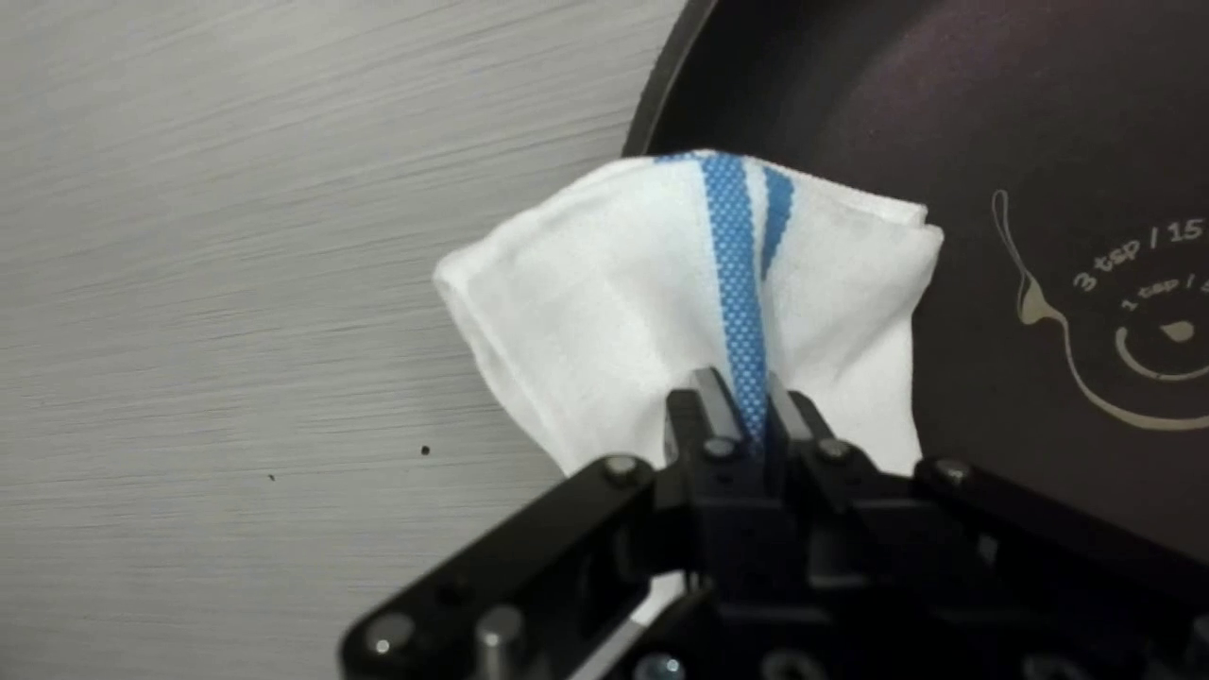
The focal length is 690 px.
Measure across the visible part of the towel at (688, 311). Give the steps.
Real span ≈ 12.2 cm
Opposite edges: (451, 313), (912, 311)
Apparent span = √((912 − 451)² + (313 − 311)²) = 461 px
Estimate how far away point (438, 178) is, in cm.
26.3
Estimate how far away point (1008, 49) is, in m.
0.190
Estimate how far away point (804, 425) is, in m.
0.141
